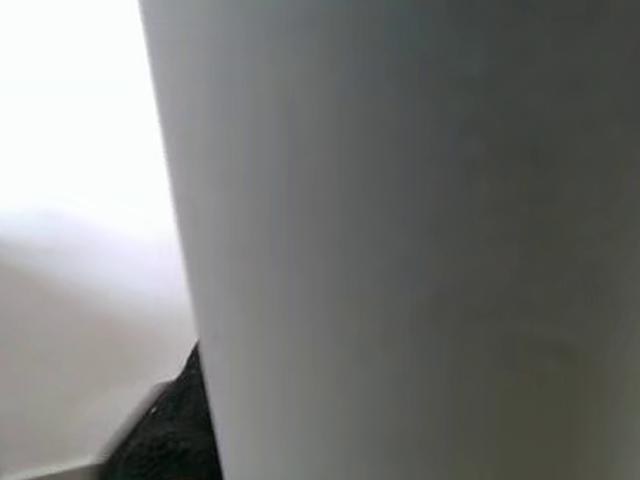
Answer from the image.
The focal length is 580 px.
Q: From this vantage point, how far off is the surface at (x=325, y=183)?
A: 4.3 centimeters.
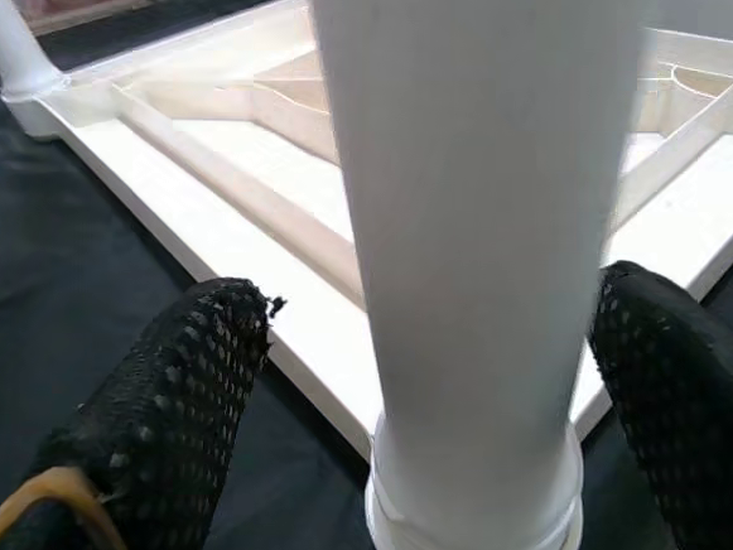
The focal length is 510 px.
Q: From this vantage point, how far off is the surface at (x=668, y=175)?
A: 22.2 centimeters.
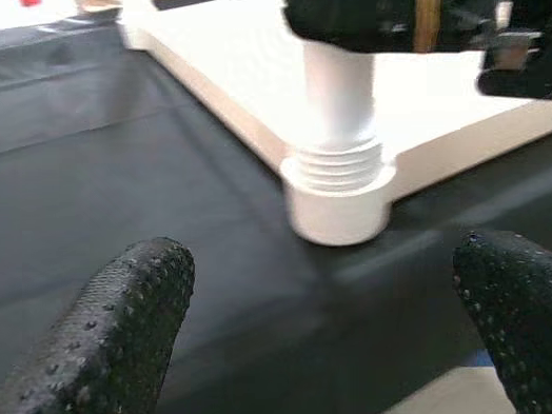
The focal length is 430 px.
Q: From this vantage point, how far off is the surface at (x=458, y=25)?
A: 11.4 centimeters.
